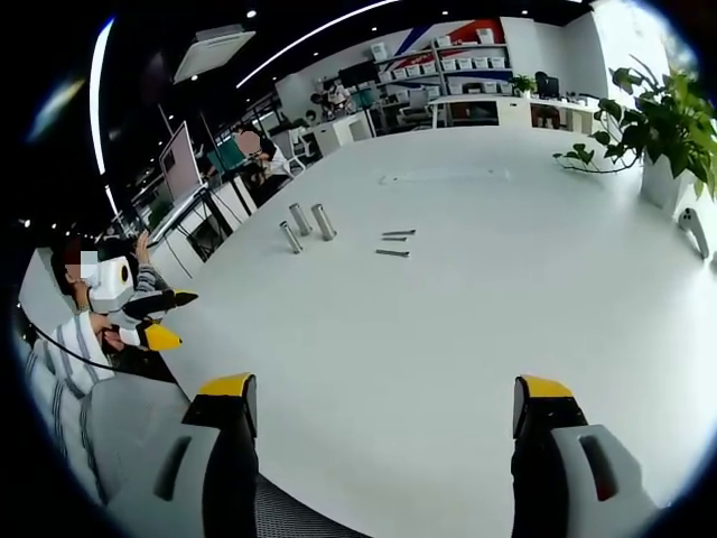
The estimated depth of point (202, 342) from the camera is 0.317m.
The estimated depth of point (474, 285) from the camera is 0.252m.
The estimated depth of point (303, 99) from the camera is 4.412m.
The estimated depth of point (496, 279) from the camera is 0.247m.
The estimated depth of point (387, 475) from the camera is 0.138m.
The estimated depth of point (420, 367) from the camera is 0.204m.
Seen from the camera, point (533, 184) lies at a depth of 0.368m.
The straight-line distance between point (387, 475) and point (474, 285) is 0.213m.
